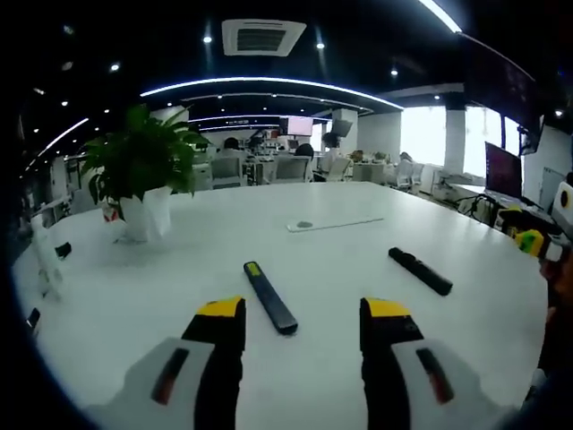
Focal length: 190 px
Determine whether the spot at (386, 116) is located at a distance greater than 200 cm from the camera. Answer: Yep.
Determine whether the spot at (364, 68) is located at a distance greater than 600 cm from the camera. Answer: Nope.
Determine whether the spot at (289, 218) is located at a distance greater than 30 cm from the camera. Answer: Yep.
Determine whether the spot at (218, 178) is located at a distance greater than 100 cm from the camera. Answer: Yep.
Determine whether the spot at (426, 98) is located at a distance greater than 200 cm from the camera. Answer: Yep.
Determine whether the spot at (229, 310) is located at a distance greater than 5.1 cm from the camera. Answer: Yep.
